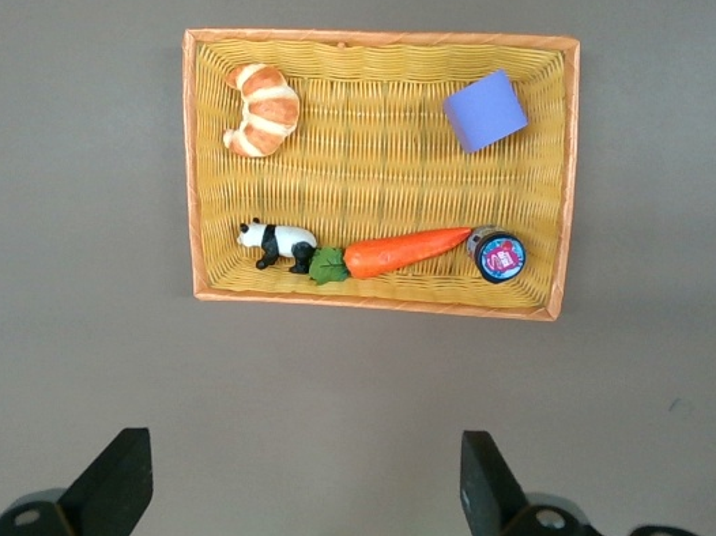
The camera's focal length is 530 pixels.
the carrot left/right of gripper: right
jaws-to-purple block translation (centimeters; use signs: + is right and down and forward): (15, -18, 37)
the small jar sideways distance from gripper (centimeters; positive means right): 16
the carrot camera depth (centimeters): 59
